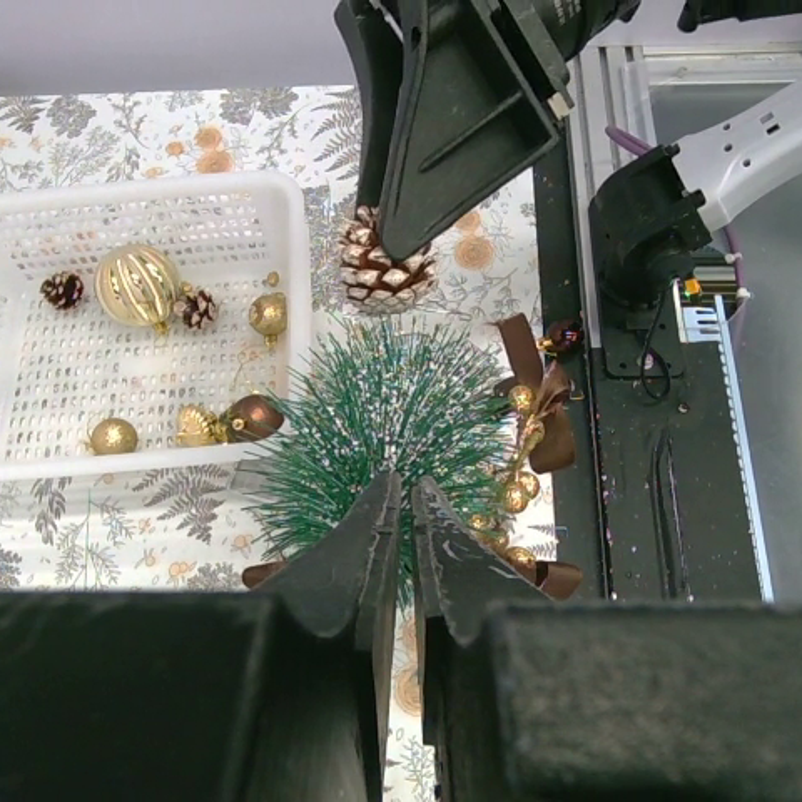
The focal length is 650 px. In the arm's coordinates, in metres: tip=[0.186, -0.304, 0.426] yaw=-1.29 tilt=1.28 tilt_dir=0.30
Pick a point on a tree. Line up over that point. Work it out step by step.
Tree: pixel (395, 403)
Where the gripper would land: (403, 491)
Gap right in the picture ≈ -0.003 m
Gap up in the picture ≈ 0.028 m
Picture right, in the arm's axes = (cos(yaw), sin(yaw)) = (cos(-1.29), sin(-1.29)) = (0.277, -0.961)
Picture up, in the arm's axes = (-sin(yaw), cos(yaw)) = (0.961, 0.277)
Move = gap right × picture right + gap up × picture up = -0.003 × (0.277, -0.961) + 0.028 × (0.961, 0.277) = (0.026, 0.011) m
Goal = tip + move = (0.186, -0.304) + (0.026, 0.011) = (0.212, -0.293) m
Length of the move = √(0.026² + 0.011²) = 0.028 m
Lined up already (within 0.02 m)? 0.028 ≥ 0.02, so no
